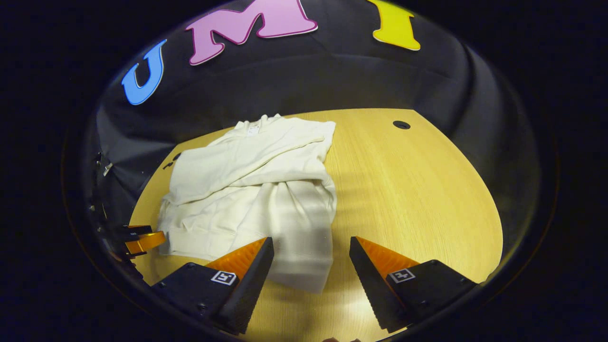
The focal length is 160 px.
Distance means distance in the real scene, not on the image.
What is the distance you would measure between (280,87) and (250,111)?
0.527 ft

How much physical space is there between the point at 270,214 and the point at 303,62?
0.460 metres

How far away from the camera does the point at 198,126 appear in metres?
0.518

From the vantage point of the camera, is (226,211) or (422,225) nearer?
(422,225)

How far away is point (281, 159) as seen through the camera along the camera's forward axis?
32.0 cm

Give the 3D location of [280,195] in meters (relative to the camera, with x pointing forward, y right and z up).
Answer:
(0.265, -0.042, -0.041)

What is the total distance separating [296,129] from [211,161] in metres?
0.266

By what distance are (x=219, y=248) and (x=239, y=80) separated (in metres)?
0.515

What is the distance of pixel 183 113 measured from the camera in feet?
1.403

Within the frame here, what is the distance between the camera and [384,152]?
317 mm

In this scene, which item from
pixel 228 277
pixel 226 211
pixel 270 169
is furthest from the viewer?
pixel 270 169

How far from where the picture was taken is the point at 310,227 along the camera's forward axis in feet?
0.702

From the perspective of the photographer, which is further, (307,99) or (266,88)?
(307,99)

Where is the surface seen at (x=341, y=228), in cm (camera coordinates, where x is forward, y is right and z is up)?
(21.5, 5.6, -9.2)

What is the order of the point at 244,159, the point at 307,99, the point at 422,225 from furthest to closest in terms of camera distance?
the point at 307,99
the point at 244,159
the point at 422,225

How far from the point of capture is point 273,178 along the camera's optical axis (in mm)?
290

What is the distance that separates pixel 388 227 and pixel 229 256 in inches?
8.52

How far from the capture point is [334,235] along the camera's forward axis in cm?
20.8

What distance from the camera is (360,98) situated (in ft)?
1.479

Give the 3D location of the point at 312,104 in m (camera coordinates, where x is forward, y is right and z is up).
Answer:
(0.485, 0.026, 0.282)

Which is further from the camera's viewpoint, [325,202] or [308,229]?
[325,202]

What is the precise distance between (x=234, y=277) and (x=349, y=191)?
0.234 meters

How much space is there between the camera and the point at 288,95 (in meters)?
0.446
